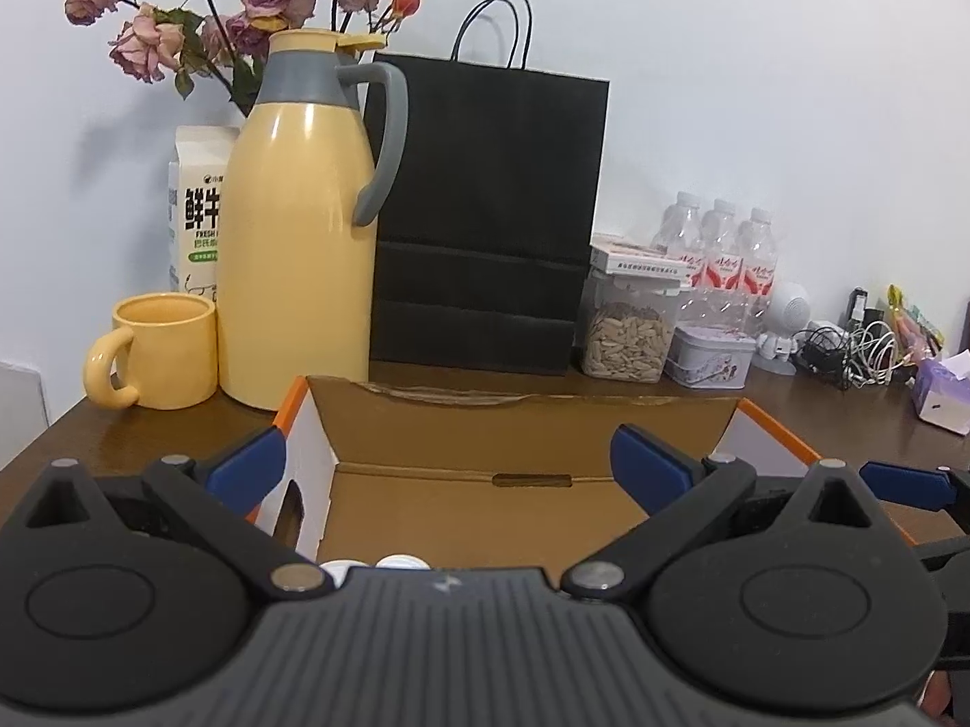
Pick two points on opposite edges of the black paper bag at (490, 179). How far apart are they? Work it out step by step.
True size ≈ 32.2 cm
Edge pixels: (487, 369), (492, 67)
Size in the image = √((492 − 487)² + (369 − 67)²) = 302 px
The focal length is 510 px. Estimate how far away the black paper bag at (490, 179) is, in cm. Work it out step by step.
Distance = focal length × true size / size in the image = 510 × 32.2 / 302 = 54.4 cm
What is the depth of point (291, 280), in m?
0.380
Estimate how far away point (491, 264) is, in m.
0.532
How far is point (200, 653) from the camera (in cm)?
4.1
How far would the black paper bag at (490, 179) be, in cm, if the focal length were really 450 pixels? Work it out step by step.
Distance = focal length × true size / size in the image = 450 × 32.2 / 302 = 48.0 cm
